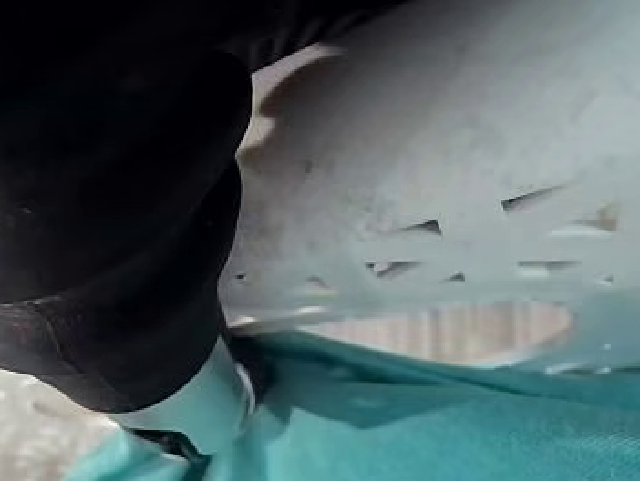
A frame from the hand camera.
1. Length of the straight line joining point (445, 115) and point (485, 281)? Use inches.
Point (445, 115) and point (485, 281) are 1 inch apart.
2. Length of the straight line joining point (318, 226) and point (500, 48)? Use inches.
Point (318, 226) and point (500, 48) are 1 inch apart.
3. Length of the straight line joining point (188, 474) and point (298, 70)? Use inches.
Point (188, 474) and point (298, 70) are 4 inches apart.
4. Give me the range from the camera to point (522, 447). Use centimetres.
From where the picture was taken, point (522, 447) is about 10 centimetres away.
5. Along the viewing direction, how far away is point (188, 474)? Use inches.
From where the picture was taken, point (188, 474) is about 5 inches away.
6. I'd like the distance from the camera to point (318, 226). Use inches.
From the lens, point (318, 226) is about 3 inches away.
